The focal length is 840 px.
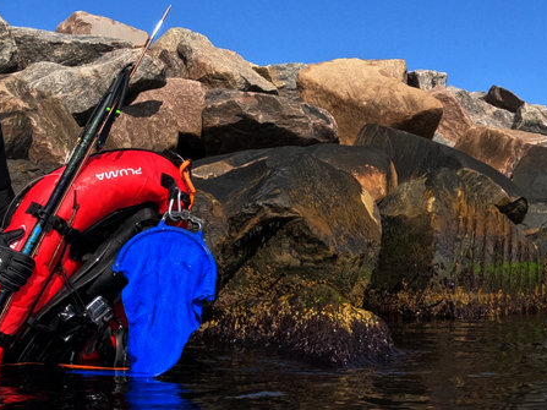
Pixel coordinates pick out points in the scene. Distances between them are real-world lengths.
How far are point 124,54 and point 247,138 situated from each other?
12.8 ft

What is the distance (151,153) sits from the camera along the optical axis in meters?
4.89

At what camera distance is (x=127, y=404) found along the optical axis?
12.6 feet

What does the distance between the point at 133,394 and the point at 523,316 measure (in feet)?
21.6

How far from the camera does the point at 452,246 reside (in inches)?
396

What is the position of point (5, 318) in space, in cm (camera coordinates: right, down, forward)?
(-141, 60, 459)

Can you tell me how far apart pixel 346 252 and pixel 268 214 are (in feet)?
2.61

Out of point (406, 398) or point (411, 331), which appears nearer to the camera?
point (406, 398)

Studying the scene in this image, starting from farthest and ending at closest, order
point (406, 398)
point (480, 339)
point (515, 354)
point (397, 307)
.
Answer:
point (397, 307), point (480, 339), point (515, 354), point (406, 398)

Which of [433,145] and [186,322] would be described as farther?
[433,145]

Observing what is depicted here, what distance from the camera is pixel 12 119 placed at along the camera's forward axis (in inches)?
405

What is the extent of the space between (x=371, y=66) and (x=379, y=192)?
6371 millimetres

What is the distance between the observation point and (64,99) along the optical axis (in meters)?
14.9

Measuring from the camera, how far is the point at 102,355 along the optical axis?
487cm

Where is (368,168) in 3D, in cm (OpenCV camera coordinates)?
(142, -55, 1248)

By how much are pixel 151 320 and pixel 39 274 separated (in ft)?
2.11

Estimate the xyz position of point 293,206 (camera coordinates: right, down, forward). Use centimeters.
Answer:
(18, 1, 748)

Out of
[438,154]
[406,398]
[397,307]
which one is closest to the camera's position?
[406,398]

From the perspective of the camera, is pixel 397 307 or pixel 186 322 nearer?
pixel 186 322

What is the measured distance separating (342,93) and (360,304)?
9.84m

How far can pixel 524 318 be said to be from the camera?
9.27m

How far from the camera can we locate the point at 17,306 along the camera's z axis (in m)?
4.57

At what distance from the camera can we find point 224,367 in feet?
17.4
